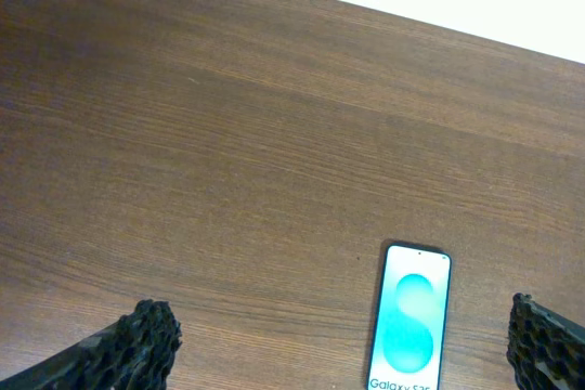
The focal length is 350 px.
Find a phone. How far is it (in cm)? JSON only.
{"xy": [415, 283], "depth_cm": 38.7}
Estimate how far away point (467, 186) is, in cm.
43.1
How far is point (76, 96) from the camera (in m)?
0.398
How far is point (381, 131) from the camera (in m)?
0.434
